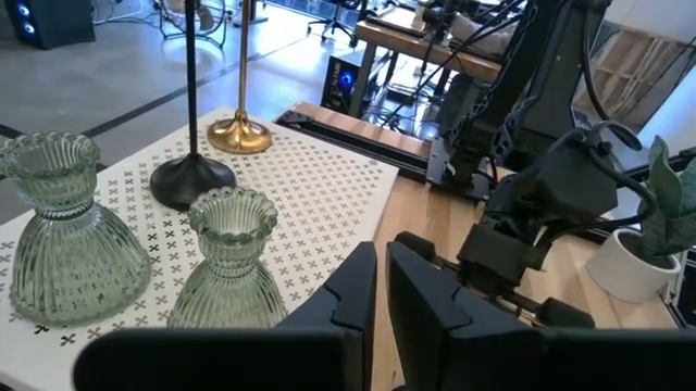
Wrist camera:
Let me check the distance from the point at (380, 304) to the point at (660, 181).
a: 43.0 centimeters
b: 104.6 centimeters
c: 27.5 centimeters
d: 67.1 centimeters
a
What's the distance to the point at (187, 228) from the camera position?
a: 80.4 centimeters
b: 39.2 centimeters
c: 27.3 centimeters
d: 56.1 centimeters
c
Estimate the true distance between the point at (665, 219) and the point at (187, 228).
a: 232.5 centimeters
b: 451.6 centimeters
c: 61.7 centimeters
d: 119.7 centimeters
c
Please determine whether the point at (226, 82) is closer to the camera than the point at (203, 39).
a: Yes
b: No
a
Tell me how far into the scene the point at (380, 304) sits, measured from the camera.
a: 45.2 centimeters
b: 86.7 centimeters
a
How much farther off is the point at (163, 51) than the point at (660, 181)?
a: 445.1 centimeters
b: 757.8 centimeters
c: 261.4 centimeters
c
